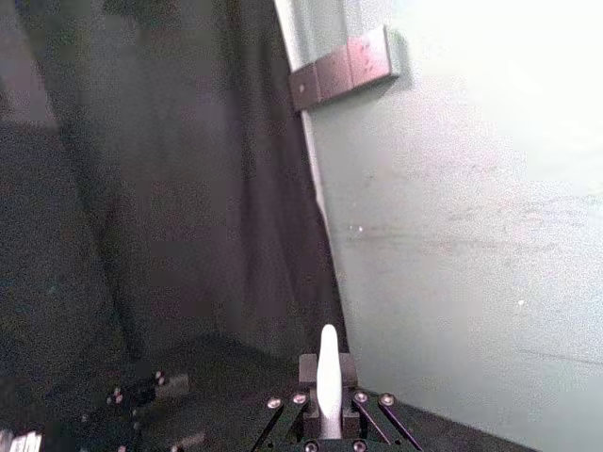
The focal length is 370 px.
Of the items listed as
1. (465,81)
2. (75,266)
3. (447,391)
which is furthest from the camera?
(447,391)

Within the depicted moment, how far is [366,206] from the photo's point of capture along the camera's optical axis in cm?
82.8

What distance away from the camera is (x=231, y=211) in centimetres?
85.3

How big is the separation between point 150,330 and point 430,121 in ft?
2.334

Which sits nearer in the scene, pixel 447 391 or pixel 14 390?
pixel 14 390

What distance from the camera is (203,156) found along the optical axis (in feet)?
2.668

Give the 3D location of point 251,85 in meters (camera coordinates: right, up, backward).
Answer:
(-0.114, 0.324, -0.845)

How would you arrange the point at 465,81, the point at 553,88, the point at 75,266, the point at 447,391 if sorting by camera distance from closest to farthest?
1. the point at 553,88
2. the point at 465,81
3. the point at 75,266
4. the point at 447,391

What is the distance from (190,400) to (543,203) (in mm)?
641

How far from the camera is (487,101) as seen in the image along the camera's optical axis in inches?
24.04

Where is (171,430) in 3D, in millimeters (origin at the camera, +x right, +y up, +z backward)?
(-182, -286, -515)

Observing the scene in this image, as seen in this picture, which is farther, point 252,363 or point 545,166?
point 252,363

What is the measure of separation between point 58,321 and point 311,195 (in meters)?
0.574

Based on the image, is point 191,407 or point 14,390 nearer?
point 191,407

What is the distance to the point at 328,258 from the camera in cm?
89.5

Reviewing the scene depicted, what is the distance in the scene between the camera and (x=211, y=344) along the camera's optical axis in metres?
0.809

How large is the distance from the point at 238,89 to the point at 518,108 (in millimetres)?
561

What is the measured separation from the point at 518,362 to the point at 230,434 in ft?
1.691

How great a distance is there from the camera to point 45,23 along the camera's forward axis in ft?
2.136

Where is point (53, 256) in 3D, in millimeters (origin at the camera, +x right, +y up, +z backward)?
(-450, -54, -668)

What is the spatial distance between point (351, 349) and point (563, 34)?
767 mm

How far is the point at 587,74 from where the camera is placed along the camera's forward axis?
0.516 metres

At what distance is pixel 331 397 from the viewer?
0.133 metres
